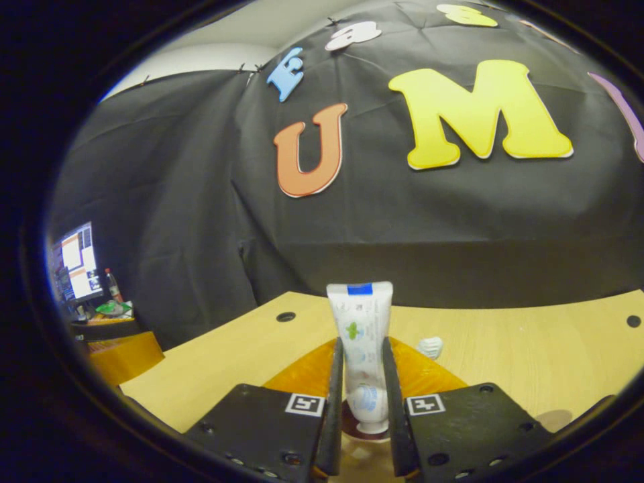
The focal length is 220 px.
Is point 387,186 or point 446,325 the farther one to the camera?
point 387,186

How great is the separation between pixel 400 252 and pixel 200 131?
39.99 inches

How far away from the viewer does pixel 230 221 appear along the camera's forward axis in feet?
2.781

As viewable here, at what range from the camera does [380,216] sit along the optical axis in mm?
533

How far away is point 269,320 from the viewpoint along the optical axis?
0.575m

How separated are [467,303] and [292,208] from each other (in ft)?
2.027

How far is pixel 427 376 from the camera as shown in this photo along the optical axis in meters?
0.082

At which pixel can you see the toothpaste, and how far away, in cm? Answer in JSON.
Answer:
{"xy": [361, 349], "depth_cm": 12.5}

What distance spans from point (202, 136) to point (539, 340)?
4.384 feet

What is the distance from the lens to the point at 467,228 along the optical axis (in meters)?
0.388

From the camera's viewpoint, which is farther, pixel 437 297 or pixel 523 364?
pixel 437 297

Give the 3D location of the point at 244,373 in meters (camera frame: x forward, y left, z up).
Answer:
(0.338, 0.167, -0.279)

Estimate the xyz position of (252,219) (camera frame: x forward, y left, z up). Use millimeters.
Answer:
(861, 281, 103)

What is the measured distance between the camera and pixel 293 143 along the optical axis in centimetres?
70.7

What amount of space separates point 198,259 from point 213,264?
0.237ft

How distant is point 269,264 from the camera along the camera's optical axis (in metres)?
0.871

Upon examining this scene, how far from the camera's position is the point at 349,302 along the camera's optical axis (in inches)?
5.03

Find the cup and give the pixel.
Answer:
(359,433)

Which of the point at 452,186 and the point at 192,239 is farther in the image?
the point at 192,239
